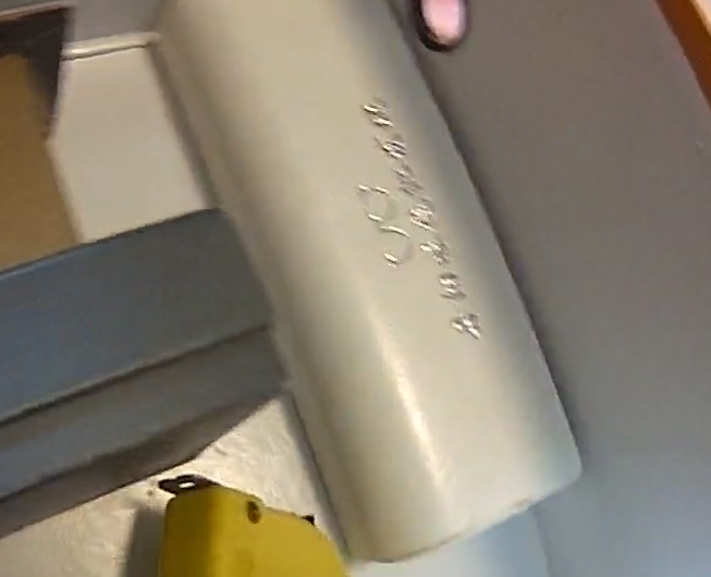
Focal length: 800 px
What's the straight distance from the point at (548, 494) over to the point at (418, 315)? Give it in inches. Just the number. 2.2
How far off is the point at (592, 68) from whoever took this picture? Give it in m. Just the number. 0.166
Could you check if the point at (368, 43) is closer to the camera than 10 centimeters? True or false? False.
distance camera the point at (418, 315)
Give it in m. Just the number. 0.199
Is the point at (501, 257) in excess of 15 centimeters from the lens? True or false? True.
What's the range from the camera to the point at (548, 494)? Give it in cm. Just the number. 19.7
